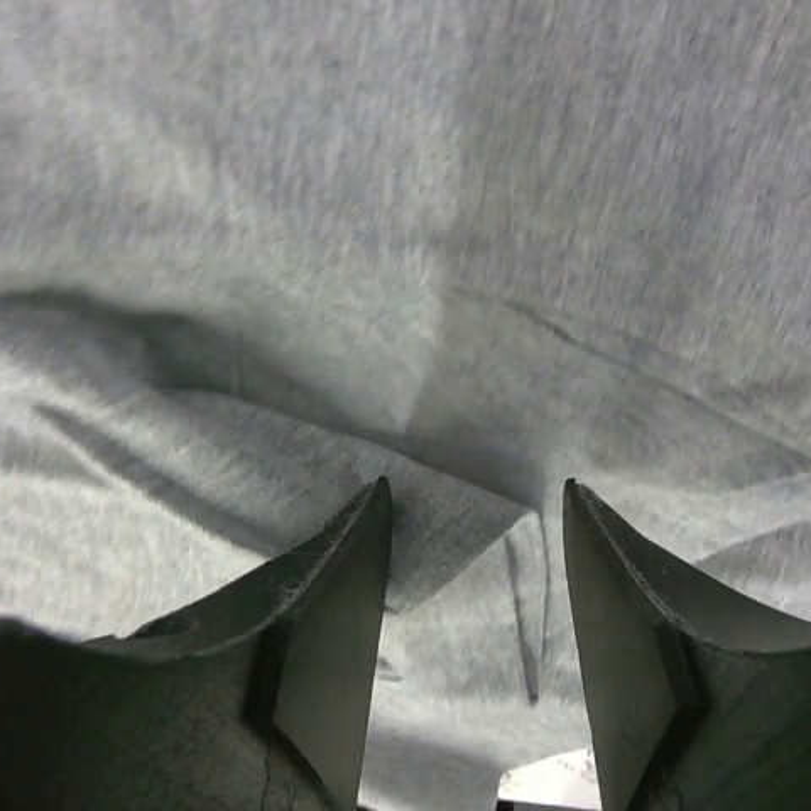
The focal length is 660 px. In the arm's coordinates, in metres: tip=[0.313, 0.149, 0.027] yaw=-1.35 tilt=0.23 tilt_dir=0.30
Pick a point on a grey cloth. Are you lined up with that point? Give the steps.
Grey cloth: pixel (680, 254)
Spot straight below the gripper: (476, 450)
Error right in the picture ≈ 0.040 m
Error up in the picture ≈ 0.052 m
Picture right, in the arm's axes = (cos(yaw), sin(yaw)) = (cos(-1.35), sin(-1.35)) = (0.219, -0.976)
Picture up, in the arm's axes = (-sin(yaw), cos(yaw)) = (0.976, 0.219)
Move = error right * picture right + error up * picture up = 0.040 * (0.219, -0.976) + 0.052 * (0.976, 0.219) = (0.060, -0.028) m
Target = tip + move = (0.313, 0.149) + (0.060, -0.028) = (0.373, 0.121) m
Length of the move = sqrt(0.060^2 + (-0.028)^2) = 0.066 m
Lined up (within 0.02 m)? 0.066 >= 0.02, so no
